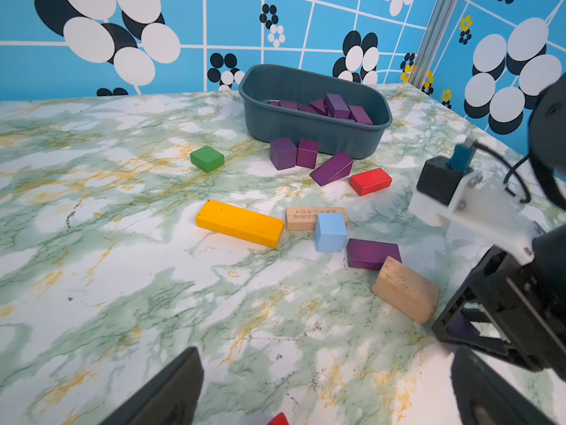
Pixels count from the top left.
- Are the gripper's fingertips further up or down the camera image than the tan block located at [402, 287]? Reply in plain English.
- In the camera image, the gripper's fingertips appear further down.
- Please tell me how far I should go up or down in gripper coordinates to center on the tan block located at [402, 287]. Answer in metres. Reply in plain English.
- For the arm to point straight at the tan block located at [402, 287], its up/down shift in the gripper's frame is 0.096 m down.
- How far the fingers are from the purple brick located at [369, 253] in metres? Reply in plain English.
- Straight-line range from the fingertips to the purple brick located at [369, 253]: 0.225 m.
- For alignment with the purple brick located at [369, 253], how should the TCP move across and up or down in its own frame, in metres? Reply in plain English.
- To center the purple brick located at [369, 253] on the tool axis, the gripper moves 0.058 m to the right and 0.092 m down.
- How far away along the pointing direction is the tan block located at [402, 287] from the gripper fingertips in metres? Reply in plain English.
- The axial distance from the jaws to the tan block located at [402, 287] is 0.144 m.
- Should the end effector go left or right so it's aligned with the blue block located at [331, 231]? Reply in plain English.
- To grasp the blue block located at [331, 231], the jaws have to slide right.
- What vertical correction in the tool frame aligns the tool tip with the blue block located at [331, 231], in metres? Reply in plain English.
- The gripper's vertical error to the blue block located at [331, 231], expressed in its own frame, is 0.065 m down.
